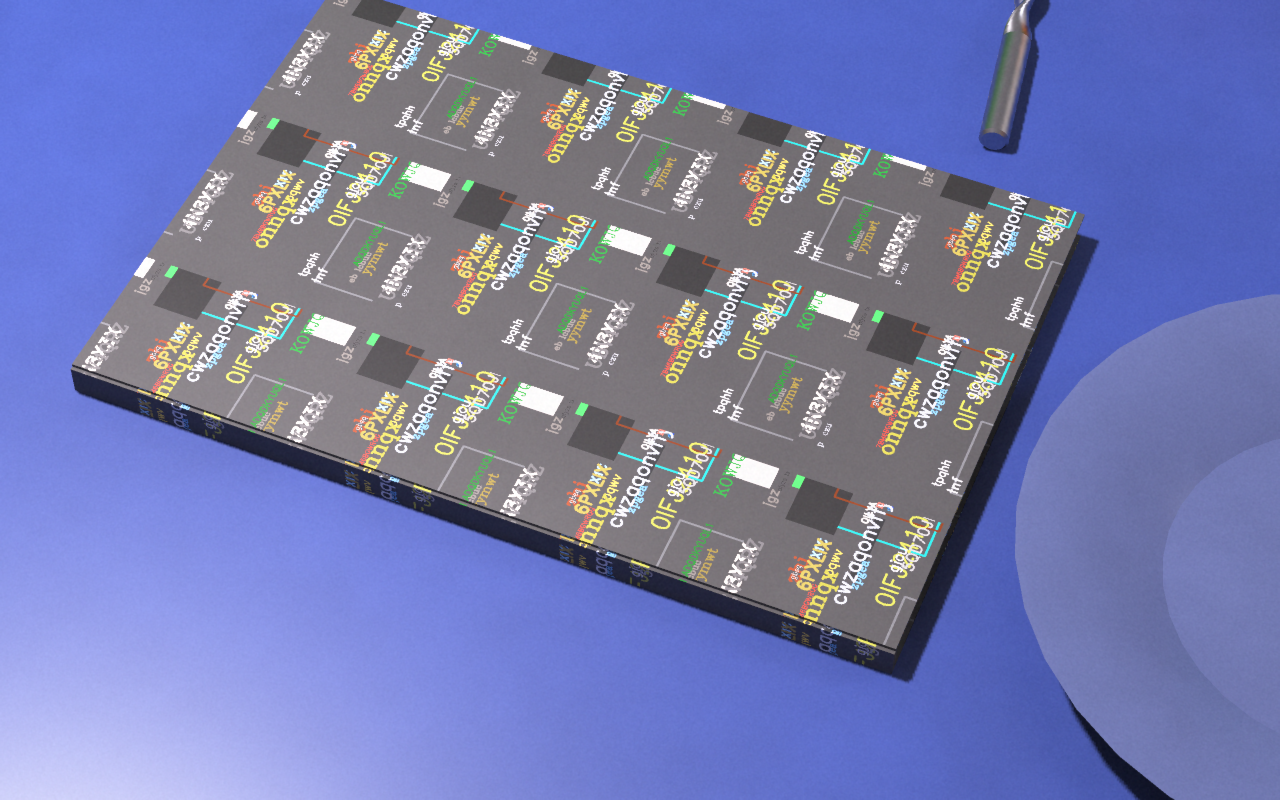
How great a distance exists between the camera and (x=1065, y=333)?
0.81 meters

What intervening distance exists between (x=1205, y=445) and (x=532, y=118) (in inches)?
8.37

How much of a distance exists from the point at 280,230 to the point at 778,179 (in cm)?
14.0

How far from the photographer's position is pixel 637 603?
0.76 meters

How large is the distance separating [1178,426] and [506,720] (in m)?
0.19

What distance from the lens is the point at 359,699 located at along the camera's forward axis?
73.6cm

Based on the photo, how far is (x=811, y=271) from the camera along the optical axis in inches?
31.98

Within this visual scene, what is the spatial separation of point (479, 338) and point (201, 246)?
0.08m

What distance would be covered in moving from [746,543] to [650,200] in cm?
12.0

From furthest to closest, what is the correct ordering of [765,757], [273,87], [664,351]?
[273,87], [664,351], [765,757]

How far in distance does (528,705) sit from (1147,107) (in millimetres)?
272

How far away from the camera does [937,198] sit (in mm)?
830

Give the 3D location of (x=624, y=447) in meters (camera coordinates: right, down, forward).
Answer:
(-0.004, 0.012, 0.774)

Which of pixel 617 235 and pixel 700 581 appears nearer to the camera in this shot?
pixel 700 581

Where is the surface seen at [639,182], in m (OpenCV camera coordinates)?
(0.000, -0.061, 0.832)

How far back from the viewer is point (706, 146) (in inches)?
33.12

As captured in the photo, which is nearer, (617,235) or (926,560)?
(926,560)

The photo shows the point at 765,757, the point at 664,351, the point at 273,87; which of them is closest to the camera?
the point at 765,757

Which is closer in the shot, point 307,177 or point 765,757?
point 765,757

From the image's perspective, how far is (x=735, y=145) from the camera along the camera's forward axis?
0.84 m

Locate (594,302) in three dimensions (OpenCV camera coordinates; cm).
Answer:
(-1.2, -2.6, 80.4)

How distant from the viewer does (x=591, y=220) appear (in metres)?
0.82

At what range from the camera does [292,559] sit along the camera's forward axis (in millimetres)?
762
